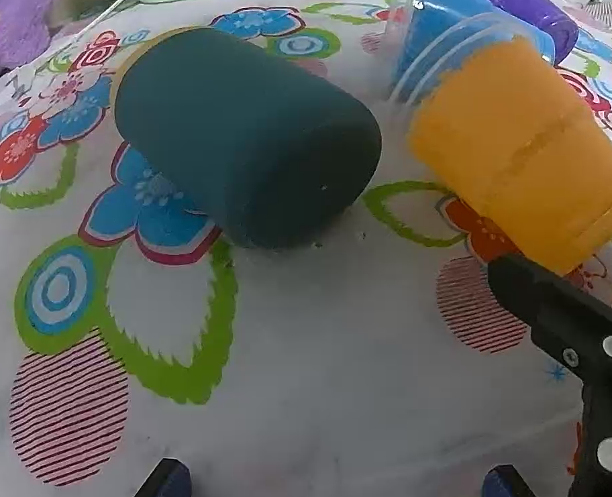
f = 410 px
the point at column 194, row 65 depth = 5.6 inches
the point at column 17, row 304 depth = 6.1 inches
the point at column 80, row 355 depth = 5.4 inches
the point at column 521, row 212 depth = 4.7 inches
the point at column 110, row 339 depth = 5.5 inches
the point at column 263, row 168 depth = 4.6 inches
